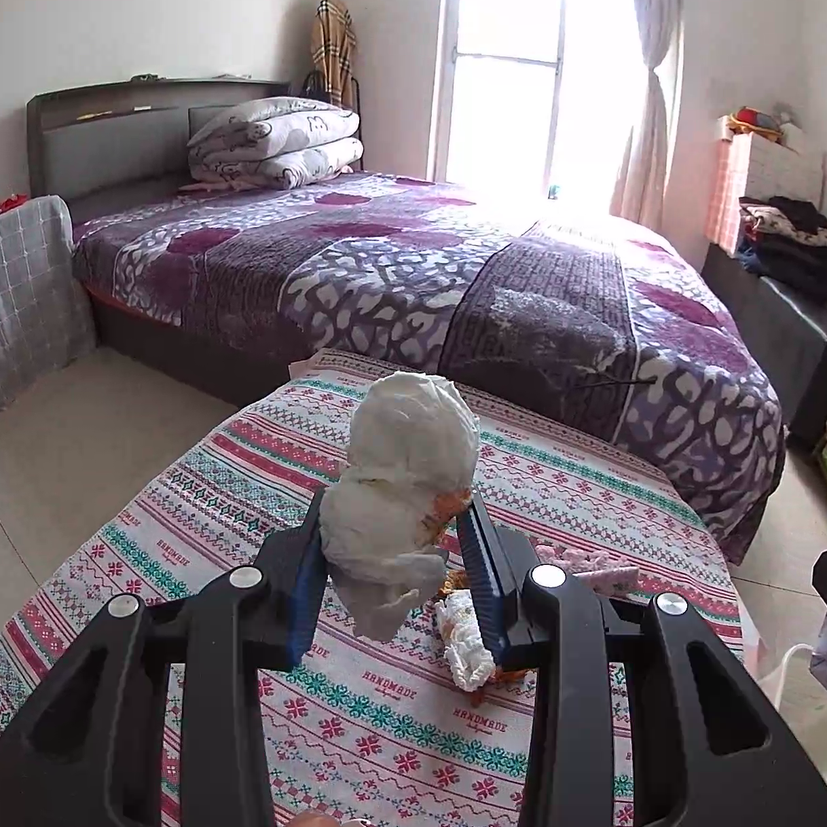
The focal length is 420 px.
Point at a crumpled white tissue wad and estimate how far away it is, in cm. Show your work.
Position in the image: (405, 476)
Edges: (331, 484), (449, 522)
Span in pixels = √((449 - 331)² + (522 - 484)²) = 124 px
Physical span ≈ 3.0 cm
Distance = focal length × physical span / span in pixels = 420 × 3.0 / 124 = 10.2 cm
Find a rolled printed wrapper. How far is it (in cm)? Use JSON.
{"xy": [466, 639], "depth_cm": 24.2}
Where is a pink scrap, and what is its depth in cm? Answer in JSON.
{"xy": [595, 564], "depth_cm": 31.3}
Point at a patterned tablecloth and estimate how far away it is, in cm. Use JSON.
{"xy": [242, 476], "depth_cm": 39.9}
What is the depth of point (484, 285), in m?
0.61
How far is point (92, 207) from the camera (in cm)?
115.6
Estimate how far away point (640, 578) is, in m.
0.31
